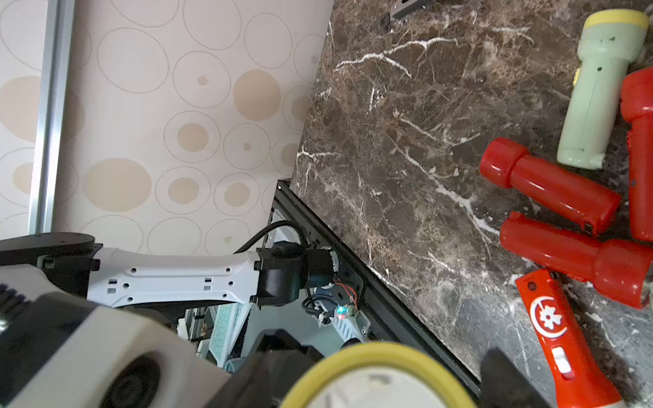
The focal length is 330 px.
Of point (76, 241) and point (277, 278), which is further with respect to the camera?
point (277, 278)

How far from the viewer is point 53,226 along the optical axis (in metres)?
0.679

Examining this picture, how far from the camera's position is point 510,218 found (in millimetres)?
305

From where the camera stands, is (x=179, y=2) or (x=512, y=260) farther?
(x=179, y=2)

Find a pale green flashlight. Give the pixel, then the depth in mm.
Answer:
(600, 90), 236 mm

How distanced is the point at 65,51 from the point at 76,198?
244mm

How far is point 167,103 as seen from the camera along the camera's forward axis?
2.222ft

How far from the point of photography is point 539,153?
1.015 ft

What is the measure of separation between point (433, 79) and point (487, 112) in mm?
103

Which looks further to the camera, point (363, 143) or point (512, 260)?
point (363, 143)

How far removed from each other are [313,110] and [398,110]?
276 millimetres

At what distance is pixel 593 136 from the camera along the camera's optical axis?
0.242 m

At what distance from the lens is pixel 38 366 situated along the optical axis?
9.7 centimetres

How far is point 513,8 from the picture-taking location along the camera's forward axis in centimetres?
33.7

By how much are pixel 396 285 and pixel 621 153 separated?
31.4cm

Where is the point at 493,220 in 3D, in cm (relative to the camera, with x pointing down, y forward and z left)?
(1.8, 35.0, -19.1)

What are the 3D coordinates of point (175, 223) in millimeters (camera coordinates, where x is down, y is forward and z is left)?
(37, 777, 322)

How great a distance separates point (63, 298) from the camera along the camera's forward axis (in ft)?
0.371
